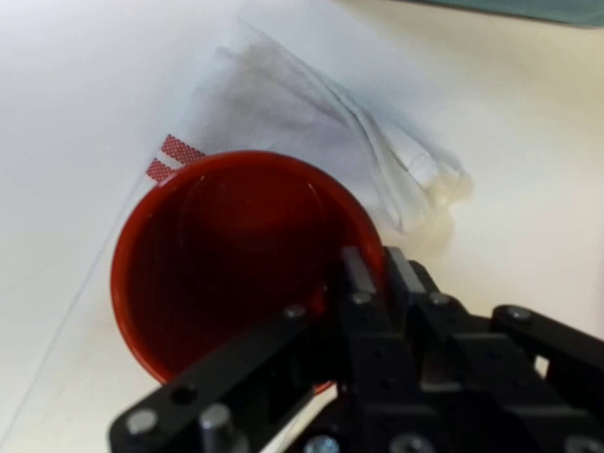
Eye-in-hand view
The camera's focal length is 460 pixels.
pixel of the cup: (253, 207)
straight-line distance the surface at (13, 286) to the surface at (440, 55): 272 mm.
